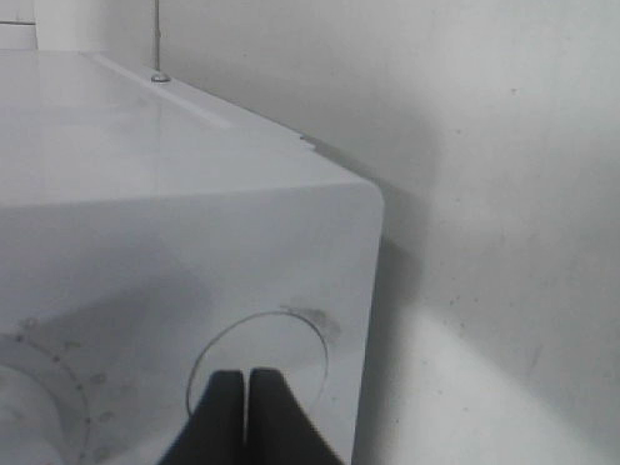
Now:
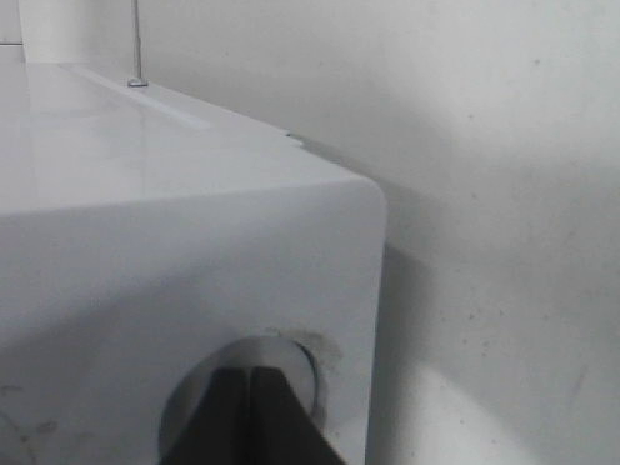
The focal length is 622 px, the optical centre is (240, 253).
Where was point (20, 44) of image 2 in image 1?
[32, 24]
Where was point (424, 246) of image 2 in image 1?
[415, 241]
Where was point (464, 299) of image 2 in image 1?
[446, 287]
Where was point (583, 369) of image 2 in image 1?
[538, 347]
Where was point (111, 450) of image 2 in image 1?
[148, 401]
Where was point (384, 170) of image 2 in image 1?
[383, 173]
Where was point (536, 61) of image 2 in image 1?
[513, 92]
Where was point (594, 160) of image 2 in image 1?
[554, 177]
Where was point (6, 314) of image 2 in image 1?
[72, 284]
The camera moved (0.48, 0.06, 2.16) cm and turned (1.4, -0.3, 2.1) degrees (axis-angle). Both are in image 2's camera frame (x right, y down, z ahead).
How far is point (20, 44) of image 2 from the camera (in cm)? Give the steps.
Match in image 1: (32, 24)
Lens distortion: small
Corrected for the turn = (32, 24) rotated by (-1.4, 0.3, -2.1) degrees = (29, 49)
Shift in x = 29 - 20 = 9 px, too small to triangulate
Depth by eye: about 83.1 cm
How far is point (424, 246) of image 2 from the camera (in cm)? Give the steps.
Match in image 1: (415, 241)
Lens distortion: small
Corrected for the turn = (415, 241) rotated by (-1.4, 0.3, -2.1) degrees = (418, 250)
Shift in x = 418 - 424 = -6 px, too small to triangulate
Depth by eye: about 13.4 cm
